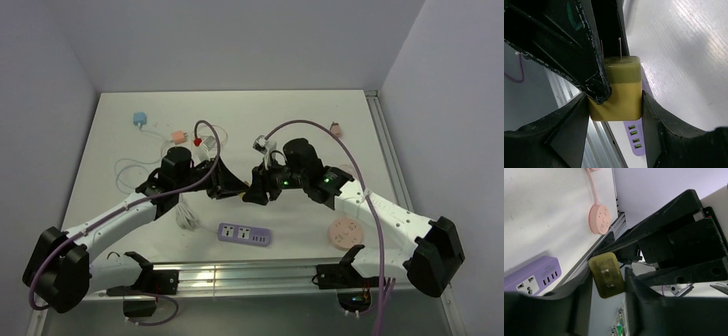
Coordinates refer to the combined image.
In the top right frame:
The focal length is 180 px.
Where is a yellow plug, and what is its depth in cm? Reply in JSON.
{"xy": [617, 89], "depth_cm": 12.4}
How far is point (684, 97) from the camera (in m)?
0.29
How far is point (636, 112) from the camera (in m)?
0.13
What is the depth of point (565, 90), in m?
0.41
